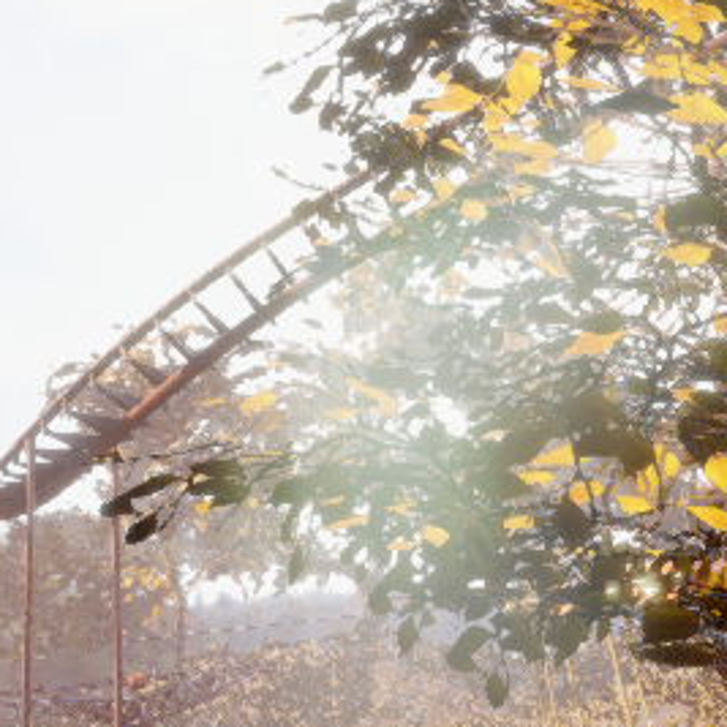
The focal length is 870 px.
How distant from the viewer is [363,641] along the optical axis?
66061 mm

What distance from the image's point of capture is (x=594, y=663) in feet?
240

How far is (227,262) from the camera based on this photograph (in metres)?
18.3

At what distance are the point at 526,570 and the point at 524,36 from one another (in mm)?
2423

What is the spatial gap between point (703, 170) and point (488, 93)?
4.09 ft

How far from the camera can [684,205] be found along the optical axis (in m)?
2.66

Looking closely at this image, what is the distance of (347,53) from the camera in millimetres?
4194

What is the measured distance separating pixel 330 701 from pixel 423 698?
5.75m

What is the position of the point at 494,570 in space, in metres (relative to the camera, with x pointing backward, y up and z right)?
(-4.21, -0.91, 0.58)

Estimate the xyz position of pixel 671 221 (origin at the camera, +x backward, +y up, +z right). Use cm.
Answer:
(-277, 46, 95)

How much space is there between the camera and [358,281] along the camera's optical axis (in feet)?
254

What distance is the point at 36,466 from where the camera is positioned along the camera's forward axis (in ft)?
68.7

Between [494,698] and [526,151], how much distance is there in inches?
106

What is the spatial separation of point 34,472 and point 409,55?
17.7m

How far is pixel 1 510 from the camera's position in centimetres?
2402

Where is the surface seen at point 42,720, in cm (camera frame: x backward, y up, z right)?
(-6972, -2684, -2503)

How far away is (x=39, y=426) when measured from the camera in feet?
64.8

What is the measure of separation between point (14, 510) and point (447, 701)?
4001cm
